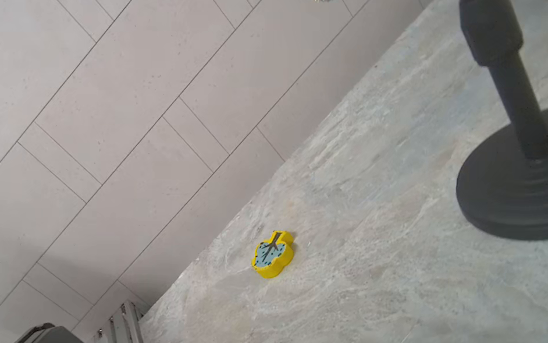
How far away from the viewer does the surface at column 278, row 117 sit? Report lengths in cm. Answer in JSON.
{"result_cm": 67.1}
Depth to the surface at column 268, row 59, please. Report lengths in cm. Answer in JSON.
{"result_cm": 64.4}
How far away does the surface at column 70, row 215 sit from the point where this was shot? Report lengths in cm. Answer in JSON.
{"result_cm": 55.5}
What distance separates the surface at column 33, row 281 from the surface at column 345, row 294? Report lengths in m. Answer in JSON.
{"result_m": 0.482}
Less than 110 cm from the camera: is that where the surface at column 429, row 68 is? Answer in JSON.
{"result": true}
